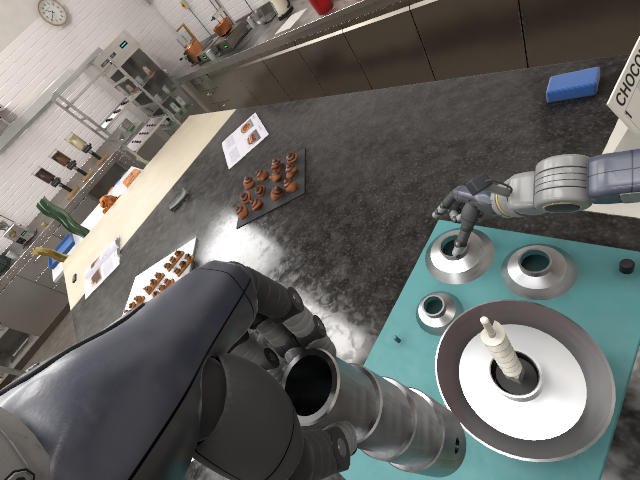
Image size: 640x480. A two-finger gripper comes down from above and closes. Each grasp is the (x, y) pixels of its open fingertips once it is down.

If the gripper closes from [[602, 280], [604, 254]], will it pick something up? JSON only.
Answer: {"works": false, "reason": "misses"}

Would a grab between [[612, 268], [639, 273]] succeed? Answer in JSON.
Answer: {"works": true}

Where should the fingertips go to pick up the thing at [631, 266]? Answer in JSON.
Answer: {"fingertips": [[626, 284], [628, 253]]}

